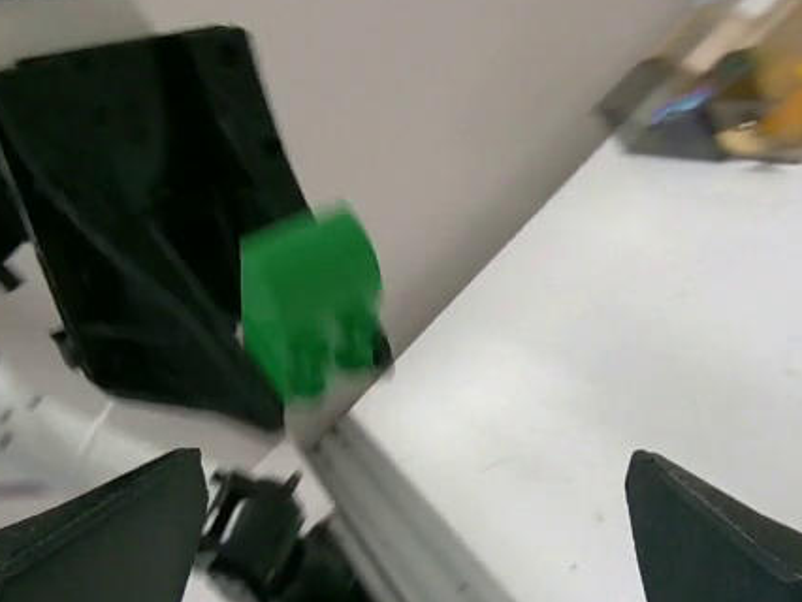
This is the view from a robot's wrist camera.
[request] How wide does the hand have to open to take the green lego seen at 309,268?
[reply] 3.4 cm.
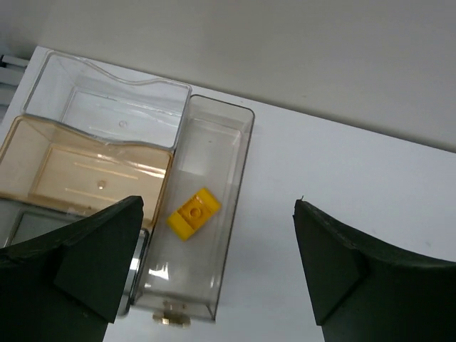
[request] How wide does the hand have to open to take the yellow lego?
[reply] 3.2 cm.
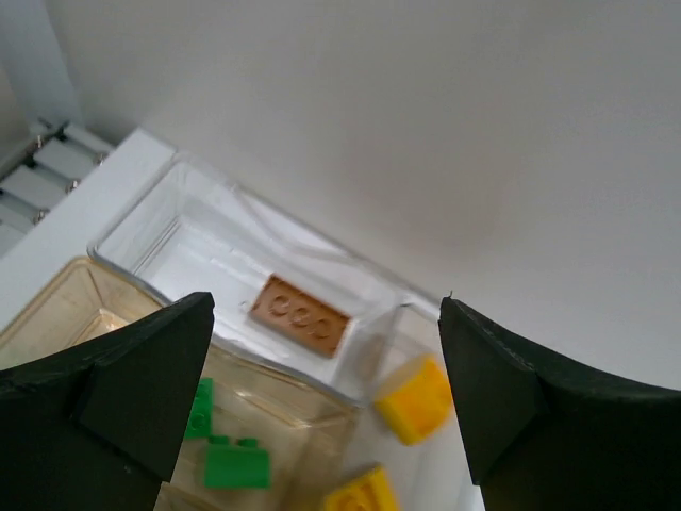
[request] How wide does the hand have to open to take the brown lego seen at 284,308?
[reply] 3.1 cm.
